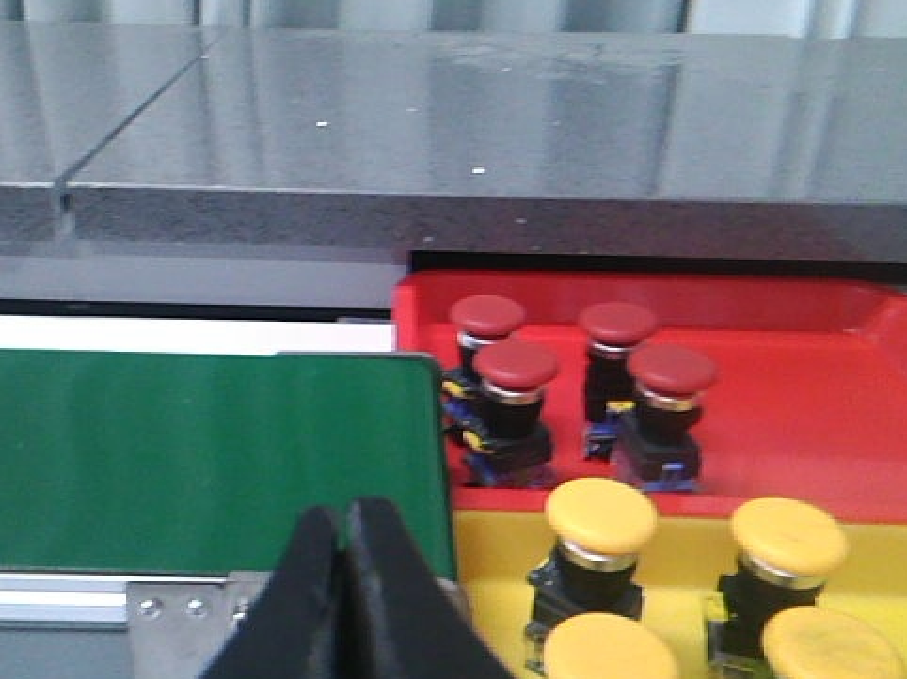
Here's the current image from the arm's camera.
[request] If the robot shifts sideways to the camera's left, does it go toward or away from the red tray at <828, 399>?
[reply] Away from.
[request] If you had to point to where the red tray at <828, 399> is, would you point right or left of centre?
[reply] Right.
